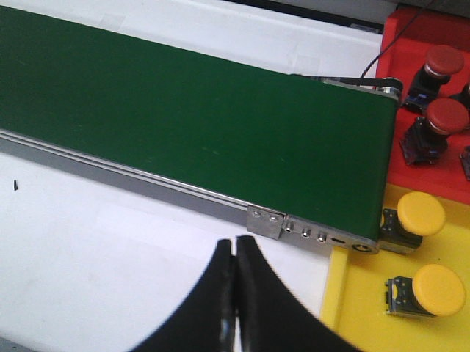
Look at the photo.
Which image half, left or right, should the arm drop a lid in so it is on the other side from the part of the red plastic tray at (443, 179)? left
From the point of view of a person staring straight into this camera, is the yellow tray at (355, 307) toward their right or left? left
